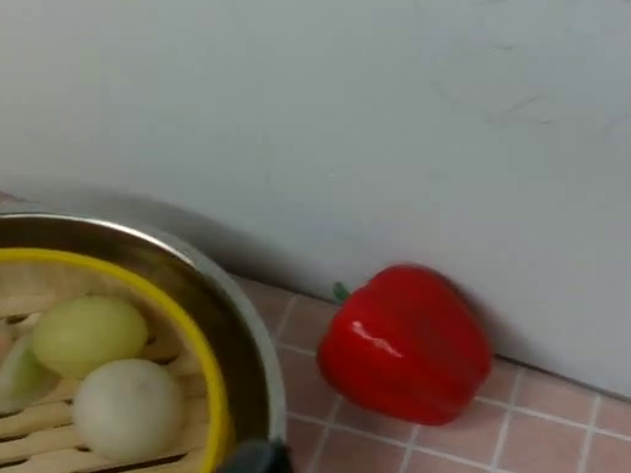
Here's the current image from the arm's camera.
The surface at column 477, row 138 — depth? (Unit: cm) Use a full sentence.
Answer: The depth of the surface at column 477, row 138 is 51.4 cm.
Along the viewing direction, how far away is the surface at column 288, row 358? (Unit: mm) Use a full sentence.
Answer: From the viewpoint of this photo, the surface at column 288, row 358 is 653 mm away.
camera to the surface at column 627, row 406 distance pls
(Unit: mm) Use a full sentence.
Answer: The distance between the lens and the surface at column 627, row 406 is 627 mm.
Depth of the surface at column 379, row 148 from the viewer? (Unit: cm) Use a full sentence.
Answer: From the lens, the surface at column 379, row 148 is about 55.0 cm away.
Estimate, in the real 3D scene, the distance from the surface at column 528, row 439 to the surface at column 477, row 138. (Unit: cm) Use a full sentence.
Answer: From the surface at column 528, row 439 to the surface at column 477, row 138 it is 19.7 cm.
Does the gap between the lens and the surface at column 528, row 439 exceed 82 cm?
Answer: Nope
